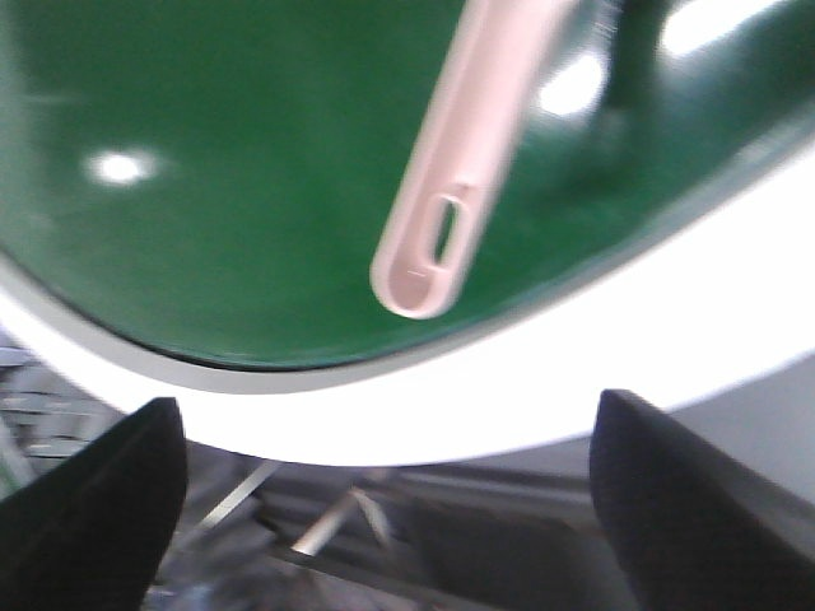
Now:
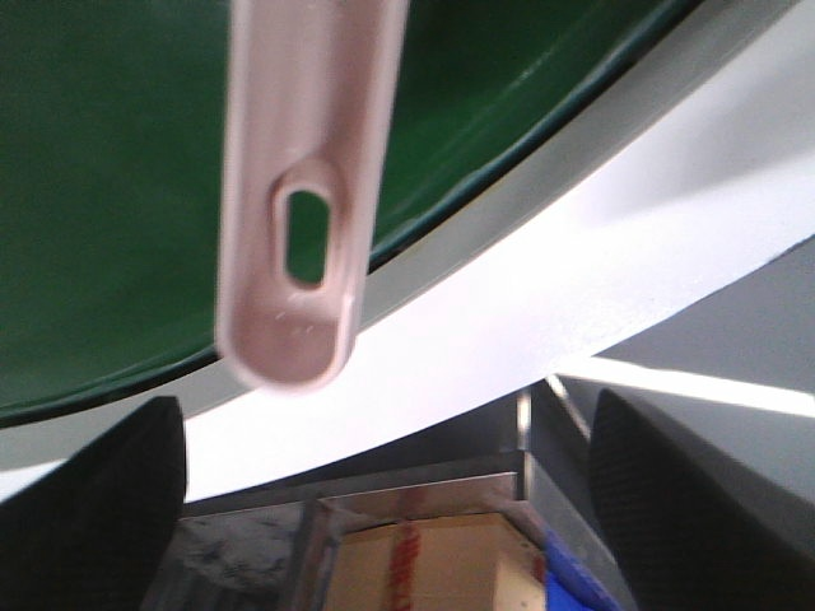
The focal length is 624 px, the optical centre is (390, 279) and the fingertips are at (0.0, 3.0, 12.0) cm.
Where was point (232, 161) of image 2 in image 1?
[421, 168]
